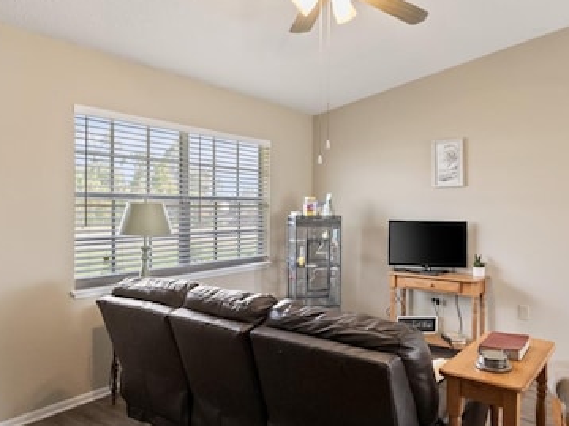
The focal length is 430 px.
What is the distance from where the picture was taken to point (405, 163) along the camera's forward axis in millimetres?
4447

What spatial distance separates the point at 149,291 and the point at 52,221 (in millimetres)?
1118

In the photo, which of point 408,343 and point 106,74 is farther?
point 106,74

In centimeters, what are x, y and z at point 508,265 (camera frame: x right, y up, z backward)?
(209, -49, -371)

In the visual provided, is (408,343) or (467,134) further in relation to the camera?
(467,134)

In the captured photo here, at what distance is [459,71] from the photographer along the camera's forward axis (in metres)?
4.04

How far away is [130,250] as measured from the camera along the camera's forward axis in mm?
3678

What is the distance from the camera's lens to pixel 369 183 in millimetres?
4757

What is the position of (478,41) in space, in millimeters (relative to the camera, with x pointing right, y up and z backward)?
(1694, 1490, -3555)

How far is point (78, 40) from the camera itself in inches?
127

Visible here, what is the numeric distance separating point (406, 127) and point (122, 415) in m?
3.54

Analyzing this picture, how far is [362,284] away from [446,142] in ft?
5.95

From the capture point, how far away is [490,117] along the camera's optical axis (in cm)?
384

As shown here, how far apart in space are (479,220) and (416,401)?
2794mm

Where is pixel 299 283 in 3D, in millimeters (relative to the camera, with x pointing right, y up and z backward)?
(188, -721, -4426)

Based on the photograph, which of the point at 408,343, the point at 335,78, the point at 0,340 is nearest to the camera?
the point at 408,343

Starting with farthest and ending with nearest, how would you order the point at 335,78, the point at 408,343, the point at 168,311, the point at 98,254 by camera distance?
1. the point at 335,78
2. the point at 98,254
3. the point at 168,311
4. the point at 408,343

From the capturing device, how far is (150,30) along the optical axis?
3.14 m

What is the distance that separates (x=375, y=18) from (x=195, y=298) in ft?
7.64

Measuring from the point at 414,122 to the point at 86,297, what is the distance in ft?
10.9

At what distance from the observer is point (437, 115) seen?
421cm

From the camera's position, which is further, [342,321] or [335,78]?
[335,78]

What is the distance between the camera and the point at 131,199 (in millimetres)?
3662
